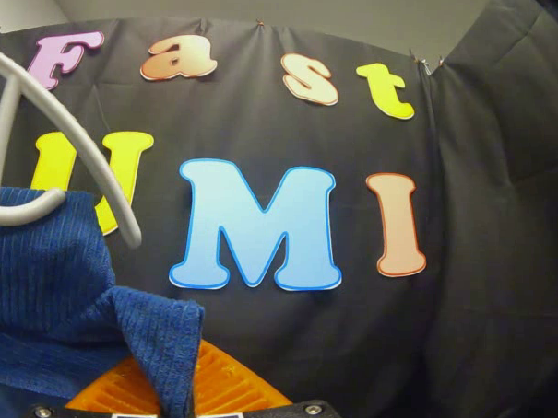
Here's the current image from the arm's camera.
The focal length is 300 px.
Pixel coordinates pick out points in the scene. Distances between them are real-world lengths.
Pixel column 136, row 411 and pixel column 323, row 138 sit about 745 mm from each other.
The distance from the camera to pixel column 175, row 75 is 704 mm.
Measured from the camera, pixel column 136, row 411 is 74 mm away.
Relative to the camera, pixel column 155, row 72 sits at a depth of 692 mm.
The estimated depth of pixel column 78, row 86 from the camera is 618 mm.
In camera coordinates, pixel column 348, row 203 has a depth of 693 mm.
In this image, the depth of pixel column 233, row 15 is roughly 1857 mm.
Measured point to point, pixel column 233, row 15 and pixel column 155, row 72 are 1727 mm apart.
